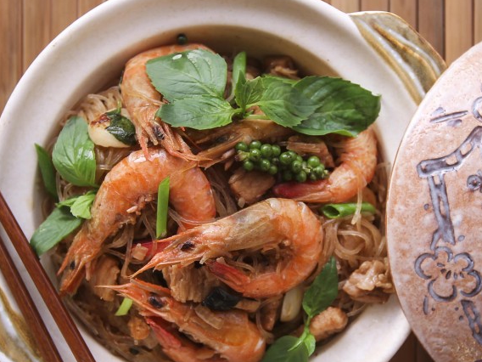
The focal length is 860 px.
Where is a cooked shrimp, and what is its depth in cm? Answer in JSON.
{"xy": [252, 236], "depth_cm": 33.9}
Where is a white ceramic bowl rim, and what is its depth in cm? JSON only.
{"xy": [95, 69], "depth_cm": 35.7}
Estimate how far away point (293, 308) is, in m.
0.364
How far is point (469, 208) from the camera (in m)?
0.312
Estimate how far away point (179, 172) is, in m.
0.338
